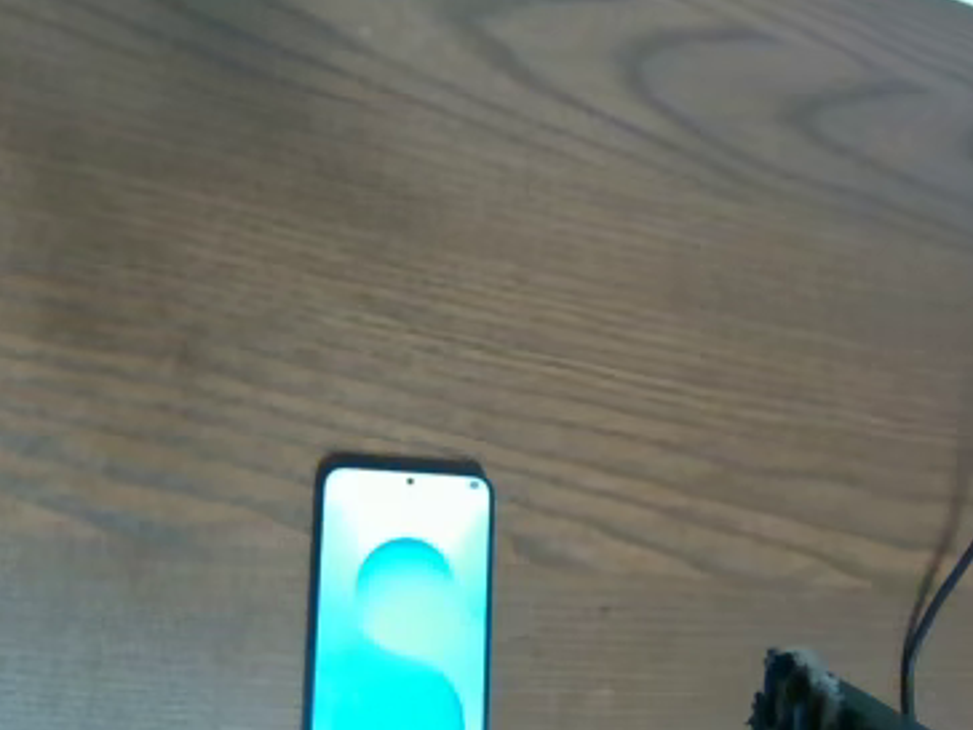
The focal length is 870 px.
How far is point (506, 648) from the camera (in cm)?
36.6
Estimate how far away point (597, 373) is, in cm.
39.8
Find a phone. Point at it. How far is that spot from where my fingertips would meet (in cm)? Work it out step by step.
Where the fingertips would meet: at (357, 711), depth ≈ 9.5 cm
Phone: at (402, 536), depth ≈ 34.9 cm
Forward = object depth - fingertip depth = 34.9 - 9.5 = 25.4 cm
Right of the fingertips ≈ 1.5 cm
Down from the fingertips ≈ 1.9 cm
Total distance = sqrt(forward^2 + right^2 + down^2) = sqrt(25.4^2 + 1.5^2 + 1.9^2) = 25.5 cm
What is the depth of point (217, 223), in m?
0.35
